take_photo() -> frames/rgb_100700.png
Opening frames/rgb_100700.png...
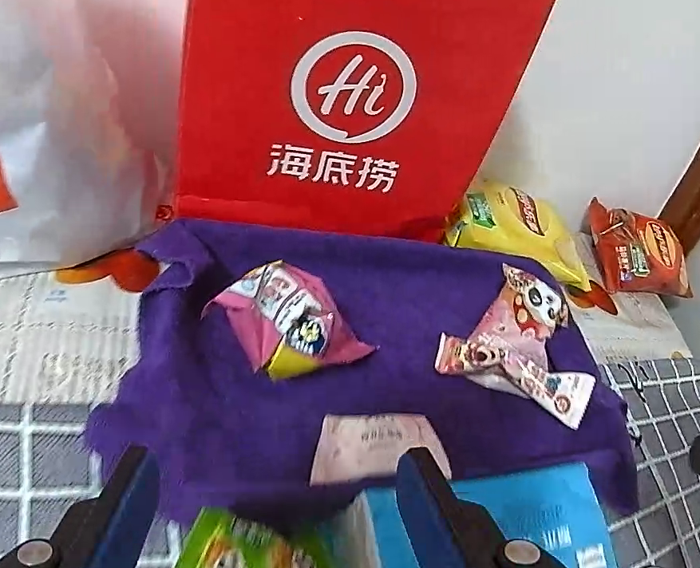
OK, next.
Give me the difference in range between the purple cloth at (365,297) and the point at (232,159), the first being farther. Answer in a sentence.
Relative to the point at (232,159), the purple cloth at (365,297) is further back by 5.4 cm.
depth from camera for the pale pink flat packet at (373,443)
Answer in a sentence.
The distance between the lens and the pale pink flat packet at (373,443) is 26.6 cm.
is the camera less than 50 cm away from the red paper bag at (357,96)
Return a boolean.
true
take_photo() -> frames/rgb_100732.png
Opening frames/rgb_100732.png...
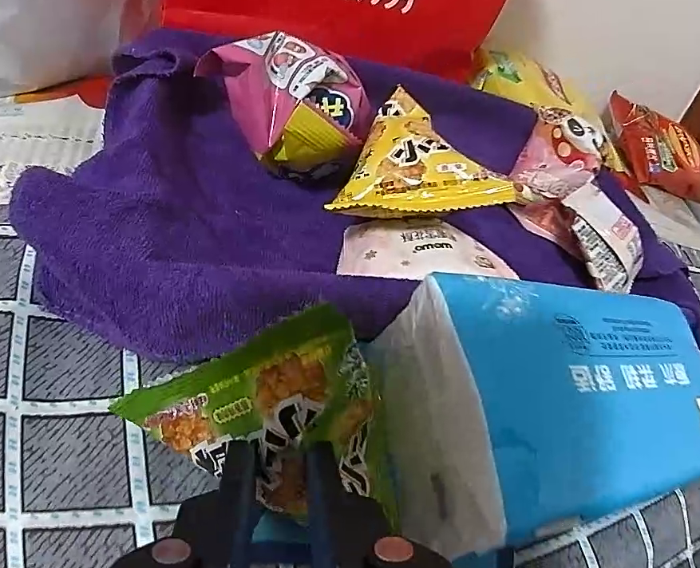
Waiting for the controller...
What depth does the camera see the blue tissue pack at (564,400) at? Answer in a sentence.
The blue tissue pack at (564,400) lies at roughly 13.6 cm from the camera.
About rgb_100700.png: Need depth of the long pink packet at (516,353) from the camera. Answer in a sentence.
The long pink packet at (516,353) has a depth from the camera of 35.9 cm.
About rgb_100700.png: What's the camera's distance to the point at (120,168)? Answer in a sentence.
The depth of the point at (120,168) is 31.2 cm.
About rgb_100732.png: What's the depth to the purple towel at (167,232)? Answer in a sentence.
In camera coordinates, the purple towel at (167,232) has a depth of 15.6 cm.
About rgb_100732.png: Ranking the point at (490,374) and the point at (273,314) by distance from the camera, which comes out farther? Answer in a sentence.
Comparing how far the point at (490,374) and the point at (273,314) are from the camera, the farther is the point at (273,314).
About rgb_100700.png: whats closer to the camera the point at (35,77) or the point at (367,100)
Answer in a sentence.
When the point at (35,77) and the point at (367,100) are compared by distance to the camera, the closer is the point at (35,77).
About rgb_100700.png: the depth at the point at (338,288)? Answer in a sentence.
The scene depth at the point at (338,288) is 38.9 cm.
